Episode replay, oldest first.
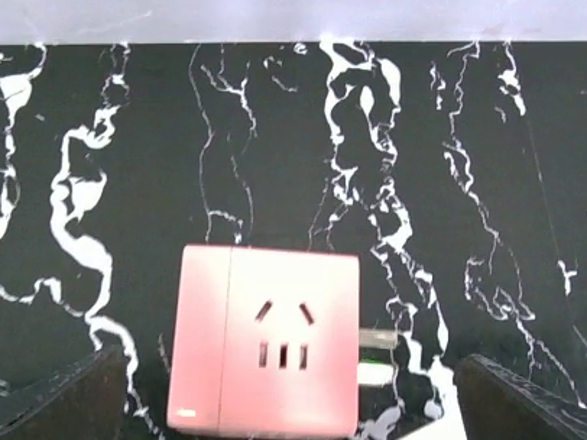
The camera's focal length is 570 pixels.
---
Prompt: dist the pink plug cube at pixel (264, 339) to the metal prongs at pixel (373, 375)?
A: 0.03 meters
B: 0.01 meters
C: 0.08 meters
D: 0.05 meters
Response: D

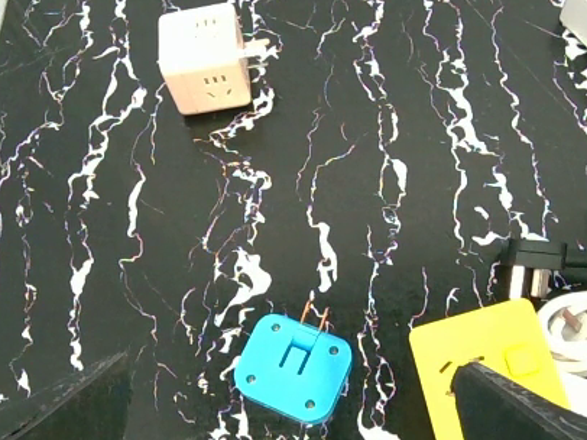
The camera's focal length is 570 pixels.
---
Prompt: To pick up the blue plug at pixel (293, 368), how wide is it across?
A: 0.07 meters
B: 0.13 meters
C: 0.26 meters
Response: A

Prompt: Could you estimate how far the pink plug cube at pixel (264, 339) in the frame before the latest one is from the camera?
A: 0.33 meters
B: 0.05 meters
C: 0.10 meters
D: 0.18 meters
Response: D

